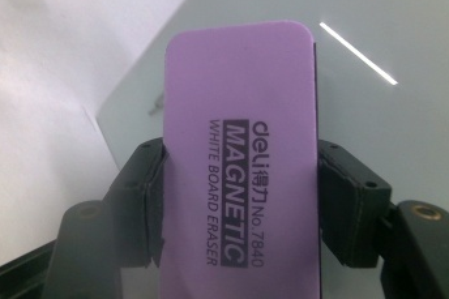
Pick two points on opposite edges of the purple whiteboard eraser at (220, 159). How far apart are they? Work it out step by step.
Real size ≈ 4.2 cm
Endpoints: (167, 159), (316, 159)
Size in pixels = 316 - 167 = 149 px
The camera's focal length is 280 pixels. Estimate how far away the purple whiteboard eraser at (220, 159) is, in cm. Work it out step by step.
Depth = focal length * real size / size in pixels = 280 * 4.2 / 149 = 7.9 cm
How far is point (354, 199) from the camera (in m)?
0.066
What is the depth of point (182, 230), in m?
0.081
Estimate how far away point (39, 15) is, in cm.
22.7
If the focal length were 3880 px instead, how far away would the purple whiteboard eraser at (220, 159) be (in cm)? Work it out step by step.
Depth = focal length * real size / size in pixels = 3880 * 4.2 / 149 = 109.4 cm
